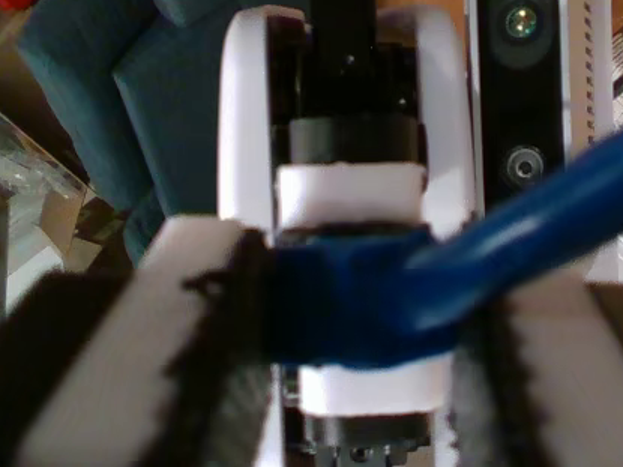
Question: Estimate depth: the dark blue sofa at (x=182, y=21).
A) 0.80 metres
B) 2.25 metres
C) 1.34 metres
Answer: B

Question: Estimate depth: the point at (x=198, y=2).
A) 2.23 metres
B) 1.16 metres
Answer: A

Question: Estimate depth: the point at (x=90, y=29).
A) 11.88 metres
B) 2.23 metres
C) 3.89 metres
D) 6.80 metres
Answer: B

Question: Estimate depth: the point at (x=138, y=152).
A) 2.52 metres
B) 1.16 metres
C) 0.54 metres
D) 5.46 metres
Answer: A

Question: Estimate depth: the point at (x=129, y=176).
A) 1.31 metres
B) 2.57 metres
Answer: B

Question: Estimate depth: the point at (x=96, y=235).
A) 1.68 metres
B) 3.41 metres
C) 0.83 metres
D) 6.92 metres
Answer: B

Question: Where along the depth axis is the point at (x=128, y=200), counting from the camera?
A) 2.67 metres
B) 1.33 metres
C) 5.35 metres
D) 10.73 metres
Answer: A

